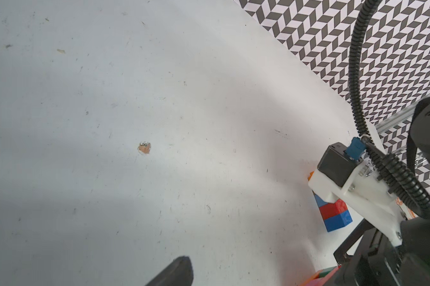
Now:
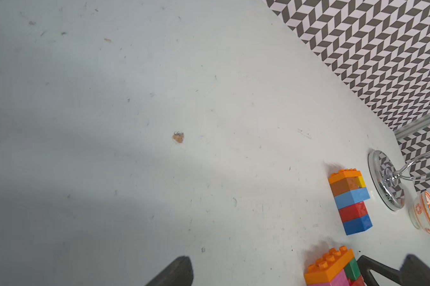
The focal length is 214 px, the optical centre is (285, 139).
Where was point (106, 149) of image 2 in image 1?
[62, 166]
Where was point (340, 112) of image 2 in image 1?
[320, 110]
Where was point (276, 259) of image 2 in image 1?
[254, 263]
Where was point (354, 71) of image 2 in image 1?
[333, 68]
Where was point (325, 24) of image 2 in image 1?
[301, 23]
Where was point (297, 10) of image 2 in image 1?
[272, 10]
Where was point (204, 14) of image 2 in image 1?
[171, 18]
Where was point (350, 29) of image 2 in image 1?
[325, 27]
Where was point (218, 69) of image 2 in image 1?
[188, 74]
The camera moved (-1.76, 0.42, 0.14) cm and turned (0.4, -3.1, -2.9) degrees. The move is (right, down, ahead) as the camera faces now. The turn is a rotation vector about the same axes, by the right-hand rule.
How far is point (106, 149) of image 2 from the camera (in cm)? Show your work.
Match in image 1: (62, 166)
Lens distortion: small
Without the rotation = (62, 166) rotated by (-0.4, 3.1, 2.9) degrees = (84, 156)
Parallax in x = 84 - 106 = -22 px
Pixels from centre = 84 - 285 = -201 px
Depth = (focal length * move right - pixels from centre * move ahead) / parallax = (214 * (-1.76) - (-201) * 0.14) / (-22) = (-376.64 - (-28.14)) / (-22) = -348.5 / (-22) = 15.8 cm
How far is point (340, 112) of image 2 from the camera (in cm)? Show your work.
Match in image 1: (320, 110)
Lens distortion: small
Without the rotation = (320, 110) rotated by (-0.4, 3.1, 2.9) degrees = (333, 113)
Parallax in x = 333 - 340 = -7 px, too small to triangulate
Depth by eye ~ 54.4 cm
